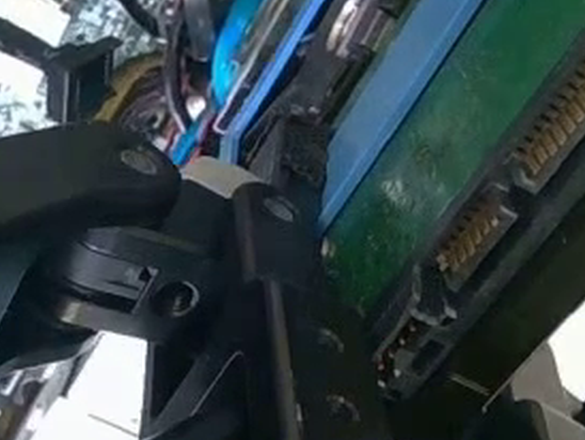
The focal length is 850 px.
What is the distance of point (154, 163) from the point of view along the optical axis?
0.11 m

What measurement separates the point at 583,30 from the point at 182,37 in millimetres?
205

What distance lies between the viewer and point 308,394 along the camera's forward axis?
0.08 metres

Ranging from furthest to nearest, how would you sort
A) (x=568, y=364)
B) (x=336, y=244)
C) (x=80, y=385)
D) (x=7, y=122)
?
(x=568, y=364) → (x=7, y=122) → (x=80, y=385) → (x=336, y=244)

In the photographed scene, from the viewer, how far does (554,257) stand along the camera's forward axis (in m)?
0.10

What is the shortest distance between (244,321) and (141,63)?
8.66 inches

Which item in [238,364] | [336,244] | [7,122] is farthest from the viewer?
[7,122]

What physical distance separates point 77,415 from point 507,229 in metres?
0.20

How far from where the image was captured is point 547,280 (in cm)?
10.0

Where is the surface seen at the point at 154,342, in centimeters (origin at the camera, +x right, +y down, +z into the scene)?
(-1.7, 1.6, 10.8)

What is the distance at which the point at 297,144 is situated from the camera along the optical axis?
149 millimetres

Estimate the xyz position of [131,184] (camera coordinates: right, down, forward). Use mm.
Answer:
(-19, -4, 103)

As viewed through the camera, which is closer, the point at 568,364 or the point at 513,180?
the point at 513,180

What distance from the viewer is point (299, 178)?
0.14 meters

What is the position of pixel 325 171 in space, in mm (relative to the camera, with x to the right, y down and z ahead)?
(6, -8, 143)

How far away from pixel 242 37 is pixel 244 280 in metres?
0.17

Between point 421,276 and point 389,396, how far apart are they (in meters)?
0.02

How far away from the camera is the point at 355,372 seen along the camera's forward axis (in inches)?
3.47

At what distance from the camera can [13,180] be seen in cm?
9.3

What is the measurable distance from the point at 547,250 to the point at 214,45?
18.2 cm

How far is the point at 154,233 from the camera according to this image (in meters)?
0.10

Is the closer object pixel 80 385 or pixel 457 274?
pixel 457 274

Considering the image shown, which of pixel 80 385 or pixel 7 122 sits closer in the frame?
pixel 80 385
